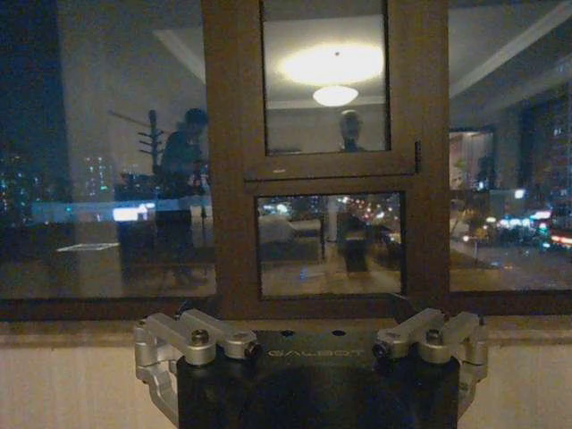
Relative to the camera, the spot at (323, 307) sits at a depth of 107.2 centimeters.
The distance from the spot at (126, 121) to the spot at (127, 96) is 7.1 centimeters.
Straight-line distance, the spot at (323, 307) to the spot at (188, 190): 54.4 centimeters.
